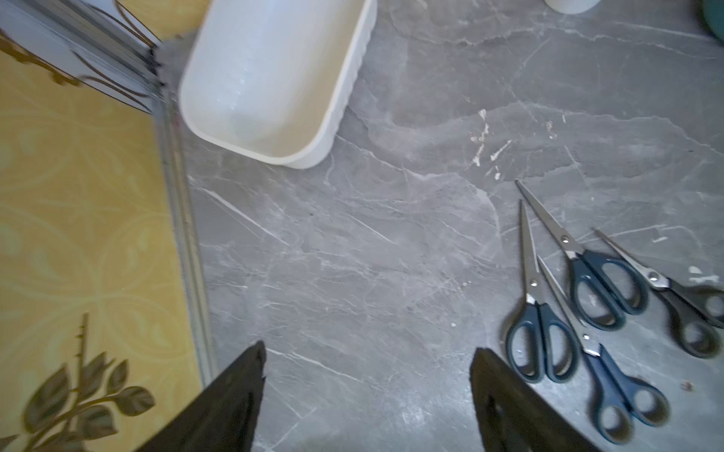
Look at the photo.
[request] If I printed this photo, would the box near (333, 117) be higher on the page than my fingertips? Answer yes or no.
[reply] Yes
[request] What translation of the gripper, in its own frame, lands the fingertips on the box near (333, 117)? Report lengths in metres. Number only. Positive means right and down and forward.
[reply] -0.029, -0.059, 0.206
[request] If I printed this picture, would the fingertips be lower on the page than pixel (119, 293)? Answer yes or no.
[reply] Yes
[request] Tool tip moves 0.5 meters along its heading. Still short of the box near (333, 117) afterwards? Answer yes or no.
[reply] No
